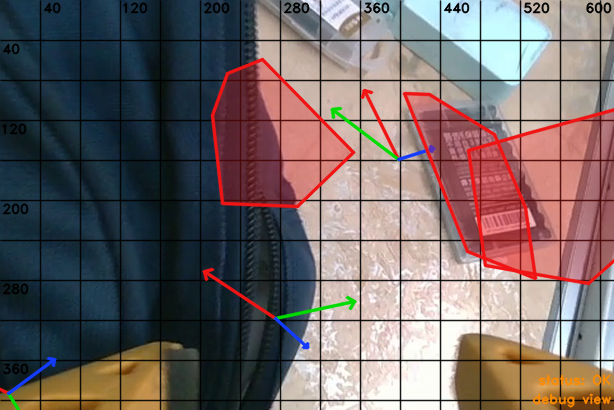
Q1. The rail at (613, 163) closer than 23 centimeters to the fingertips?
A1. no

